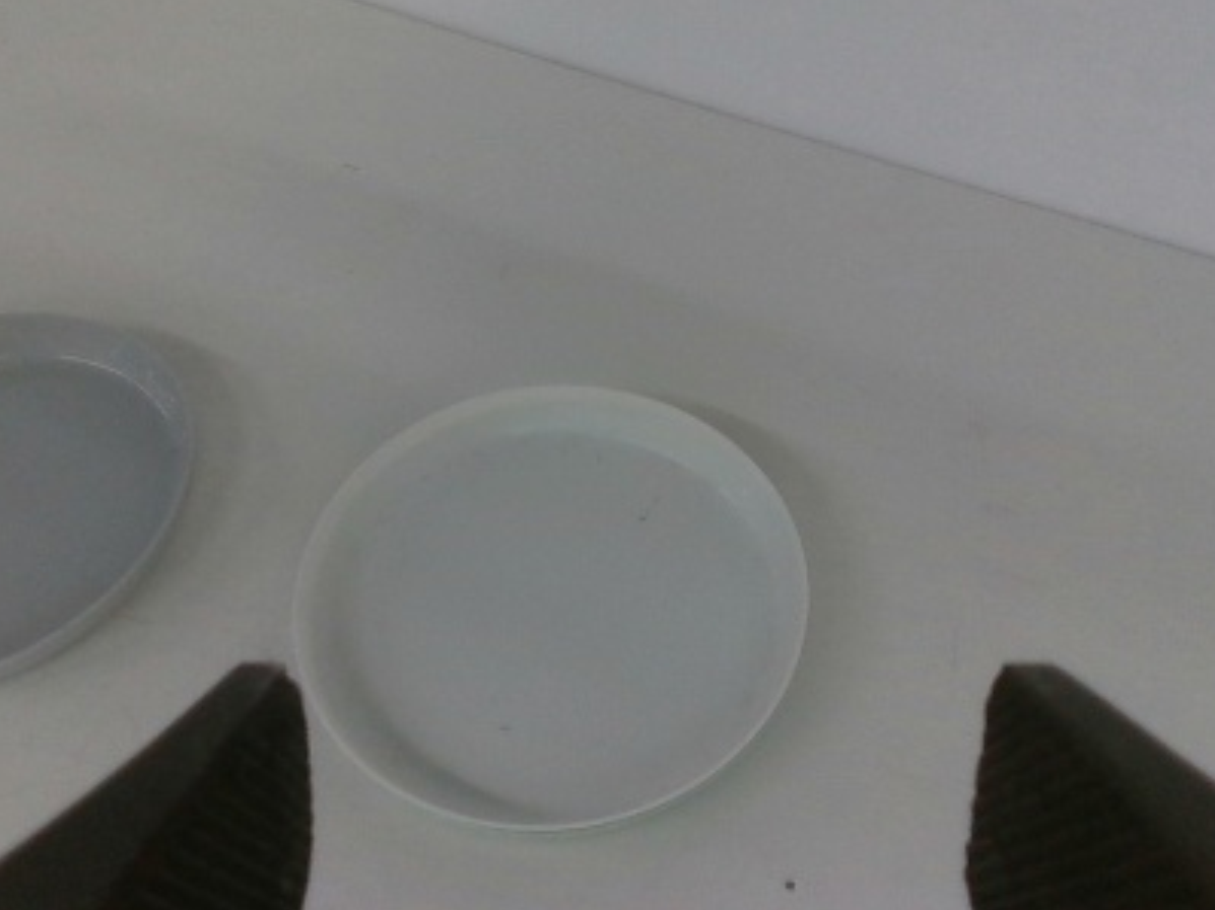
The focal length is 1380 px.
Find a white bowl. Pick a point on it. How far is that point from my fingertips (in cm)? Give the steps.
Where the fingertips would meet: pixel (649, 754), depth ≈ 11.9 cm
White bowl: pixel (549, 601), depth ≈ 51.9 cm
Forward = object depth - fingertip depth = 51.9 - 11.9 = 40.0 cm
Right of the fingertips ≈ -1.5 cm
Down from the fingertips ≈ 4.9 cm
Straight-line distance = sqrt(forward^2 + right^2 + down^2) = sqrt(40.0^2 + (-1.5)^2 + 4.9^2) = 40.3 cm
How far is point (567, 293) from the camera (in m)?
0.610
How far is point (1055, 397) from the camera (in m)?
0.566
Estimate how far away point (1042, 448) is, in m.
0.550
